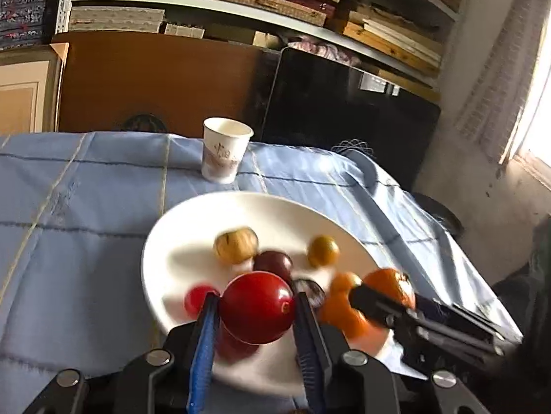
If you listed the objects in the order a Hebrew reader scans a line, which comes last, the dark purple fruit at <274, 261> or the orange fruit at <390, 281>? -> The dark purple fruit.
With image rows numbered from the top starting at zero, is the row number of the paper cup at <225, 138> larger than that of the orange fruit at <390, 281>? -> No.
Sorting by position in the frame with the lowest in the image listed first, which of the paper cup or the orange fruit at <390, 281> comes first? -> The orange fruit.
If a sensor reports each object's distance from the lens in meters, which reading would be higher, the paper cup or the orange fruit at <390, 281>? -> The paper cup.
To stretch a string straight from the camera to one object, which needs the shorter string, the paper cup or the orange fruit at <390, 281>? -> The orange fruit.
